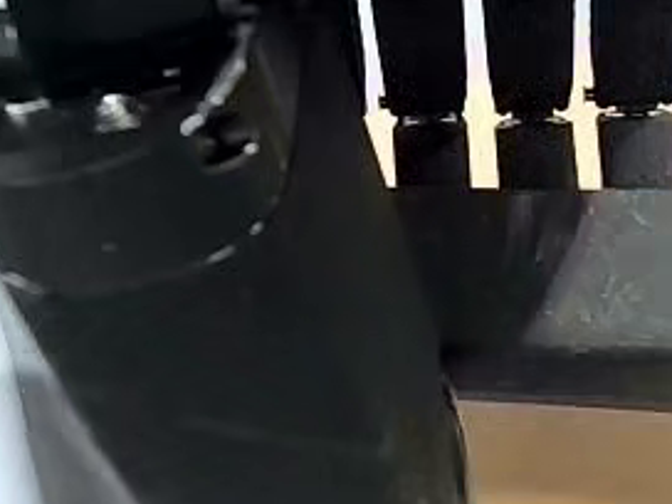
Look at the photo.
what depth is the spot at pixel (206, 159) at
6.0 cm
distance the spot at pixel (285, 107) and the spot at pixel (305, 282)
1.5 cm
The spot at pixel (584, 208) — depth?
11.1 cm
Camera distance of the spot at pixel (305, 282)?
6.7 cm
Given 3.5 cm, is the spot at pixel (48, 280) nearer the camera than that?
No
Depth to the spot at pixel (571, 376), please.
10.5 cm
